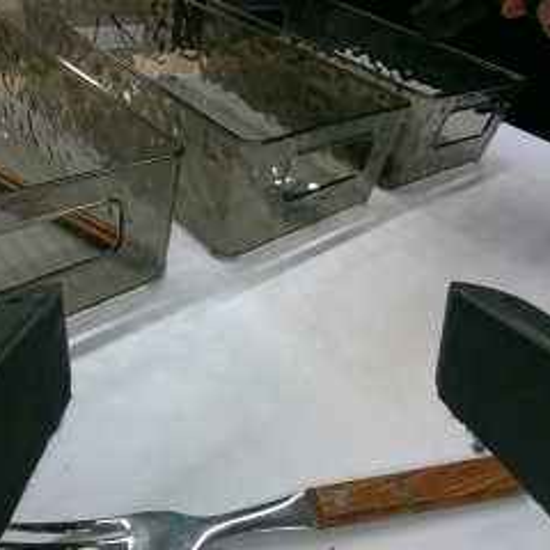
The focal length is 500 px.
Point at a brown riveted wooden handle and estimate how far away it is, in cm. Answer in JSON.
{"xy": [457, 484], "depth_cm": 19.2}
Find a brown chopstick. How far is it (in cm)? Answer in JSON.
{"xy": [81, 223], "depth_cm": 28.2}
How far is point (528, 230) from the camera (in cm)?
38.1
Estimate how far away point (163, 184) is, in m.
0.227
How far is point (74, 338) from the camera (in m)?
0.232
